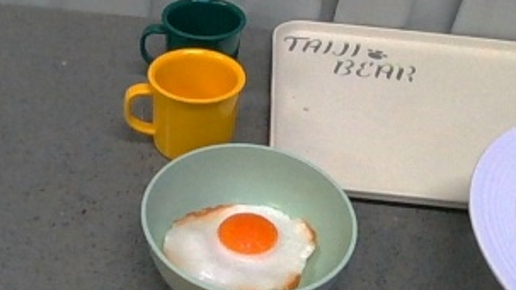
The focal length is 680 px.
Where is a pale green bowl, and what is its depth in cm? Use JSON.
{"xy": [227, 173], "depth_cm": 48.3}
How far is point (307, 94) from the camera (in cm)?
64.7
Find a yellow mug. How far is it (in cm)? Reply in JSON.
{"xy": [193, 74], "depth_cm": 57.0}
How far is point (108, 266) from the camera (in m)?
0.458
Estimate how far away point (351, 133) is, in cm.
59.8
